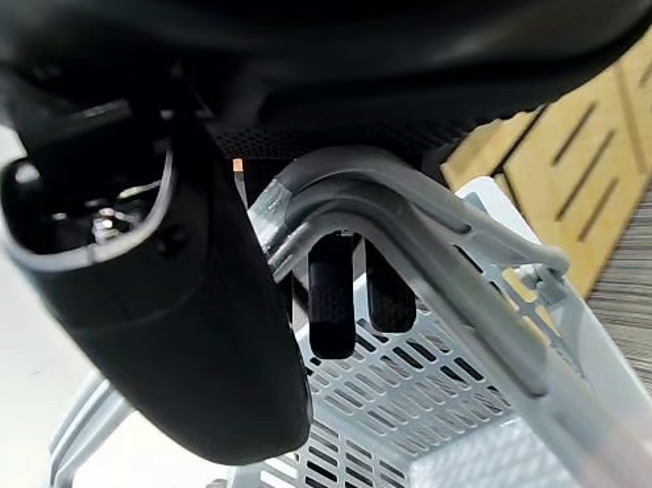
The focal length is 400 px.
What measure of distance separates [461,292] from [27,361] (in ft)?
3.183

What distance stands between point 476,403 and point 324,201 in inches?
12.25

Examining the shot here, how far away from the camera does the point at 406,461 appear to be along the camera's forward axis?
357mm

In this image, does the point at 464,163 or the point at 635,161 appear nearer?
the point at 464,163

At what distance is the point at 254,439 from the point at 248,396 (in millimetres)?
13

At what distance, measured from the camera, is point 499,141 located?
24.50 inches

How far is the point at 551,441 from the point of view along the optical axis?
0.085m

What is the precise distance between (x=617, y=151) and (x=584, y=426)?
95.9cm

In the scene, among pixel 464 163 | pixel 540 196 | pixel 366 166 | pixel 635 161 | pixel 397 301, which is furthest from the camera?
pixel 635 161

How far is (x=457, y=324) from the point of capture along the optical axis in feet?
0.286

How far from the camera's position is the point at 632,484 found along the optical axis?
81 mm

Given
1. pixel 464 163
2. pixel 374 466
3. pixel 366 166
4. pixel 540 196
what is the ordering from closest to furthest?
pixel 366 166 → pixel 374 466 → pixel 464 163 → pixel 540 196

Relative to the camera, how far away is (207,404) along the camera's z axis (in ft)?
0.207

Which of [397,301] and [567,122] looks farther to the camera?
[567,122]

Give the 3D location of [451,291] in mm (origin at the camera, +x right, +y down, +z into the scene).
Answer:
(26, 10, 86)

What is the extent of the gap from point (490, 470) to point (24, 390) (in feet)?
2.914

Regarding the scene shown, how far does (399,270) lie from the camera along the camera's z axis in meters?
0.088

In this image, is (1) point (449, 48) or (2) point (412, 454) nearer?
(1) point (449, 48)

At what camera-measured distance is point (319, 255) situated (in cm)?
13.6

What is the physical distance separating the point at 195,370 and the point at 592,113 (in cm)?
93.8

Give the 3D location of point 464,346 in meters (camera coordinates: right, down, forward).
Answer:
(0.030, 0.023, 0.089)

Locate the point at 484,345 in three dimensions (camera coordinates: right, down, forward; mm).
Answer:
(33, 22, 86)

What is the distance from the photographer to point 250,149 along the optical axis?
0.259 ft
